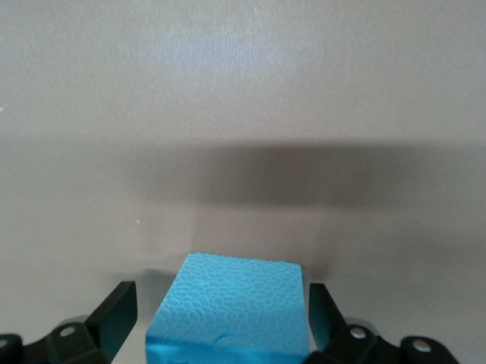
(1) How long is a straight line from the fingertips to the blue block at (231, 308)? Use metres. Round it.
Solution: roughly 0.04 m
